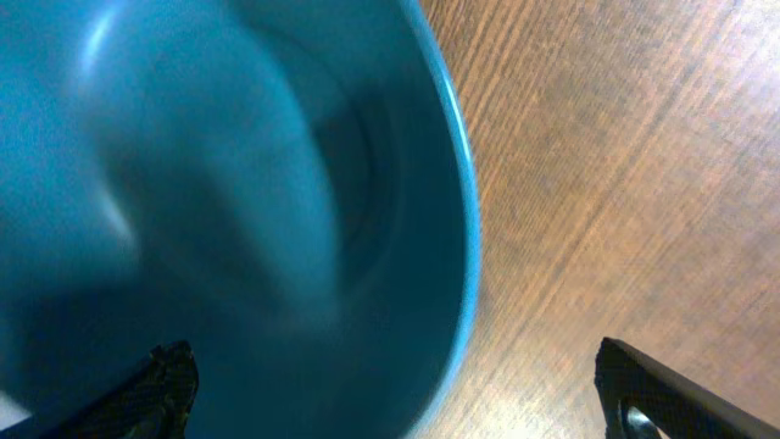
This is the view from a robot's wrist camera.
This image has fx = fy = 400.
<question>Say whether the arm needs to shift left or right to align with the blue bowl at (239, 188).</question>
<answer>left</answer>
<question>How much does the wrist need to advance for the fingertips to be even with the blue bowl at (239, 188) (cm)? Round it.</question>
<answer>7 centimeters</answer>
